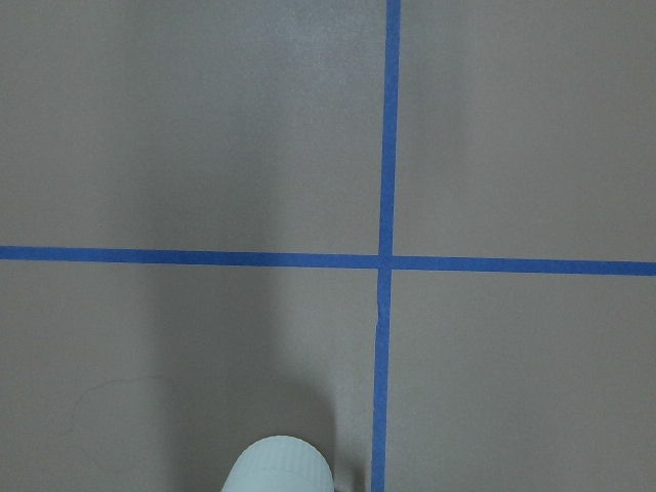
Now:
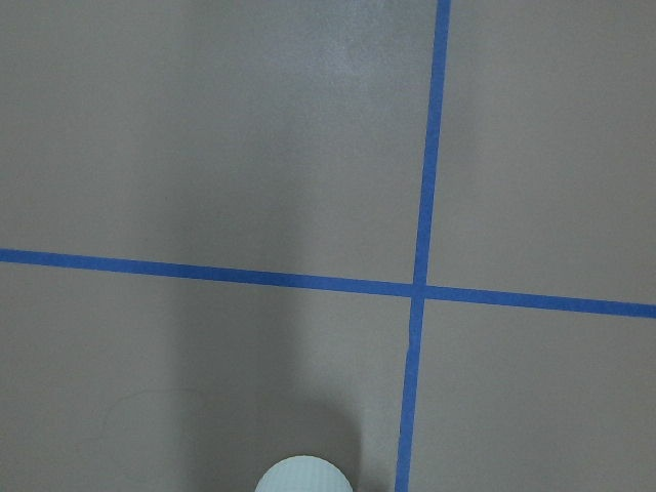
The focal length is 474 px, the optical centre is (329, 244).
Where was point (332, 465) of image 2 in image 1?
[307, 443]
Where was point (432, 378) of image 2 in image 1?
[403, 349]
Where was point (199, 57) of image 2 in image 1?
[142, 31]
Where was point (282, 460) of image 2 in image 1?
[256, 442]
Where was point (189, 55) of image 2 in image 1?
[131, 30]
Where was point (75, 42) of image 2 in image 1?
[11, 23]
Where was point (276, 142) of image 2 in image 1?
[229, 117]
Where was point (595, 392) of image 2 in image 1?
[568, 353]
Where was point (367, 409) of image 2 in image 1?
[339, 384]
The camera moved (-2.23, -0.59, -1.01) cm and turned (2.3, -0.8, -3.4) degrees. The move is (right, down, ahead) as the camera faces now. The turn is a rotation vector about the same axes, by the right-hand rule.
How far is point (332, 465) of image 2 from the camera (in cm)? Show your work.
Match in image 1: (307, 443)
Lens distortion: small
With the camera's turn undone = (307, 443) rotated by (-2.3, 0.8, 3.4) degrees = (301, 464)
Disparity in x = 301 - 332 = -31 px
Pixels from centre = 301 - 329 = -28 px
Depth = (focal length * move right - pixels from centre * move ahead) / disparity = (474 * (-2.23) - (-28) * (-1.01)) / (-31) = (-1057.02 - 28.28) / (-31) = -1085.3 / (-31) = 35.0 cm
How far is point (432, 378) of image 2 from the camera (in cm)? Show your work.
Match in image 1: (403, 349)
Lens distortion: small
With the camera's turn undone = (403, 349) rotated by (-2.3, 0.8, 3.4) degrees = (404, 374)
Disparity in x = 404 - 432 = -28 px
Pixels from centre = 404 - 329 = 75 px
Depth = (focal length * move right - pixels from centre * move ahead) / disparity = (474 * (-2.23) - 75 * (-1.01)) / (-28) = (-1057.02 - (-75.75)) / (-28) = -981.27 / (-28) = 35.0 cm
